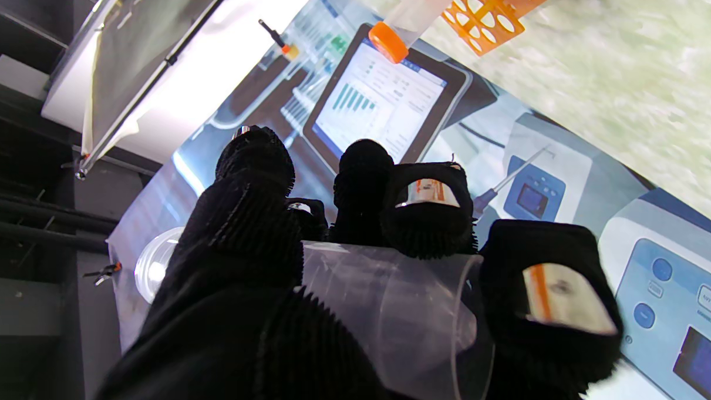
Estimate the distance from the camera to the spot at column 672, row 130. (in millimetres)

276 mm

Can you tell how far the spot at column 201, row 139 is from the camera (millimetres)?

1085 mm

How much is the distance from the spot at column 355, row 90 to the spot at column 28, row 305 (millimetres)?

2377 mm

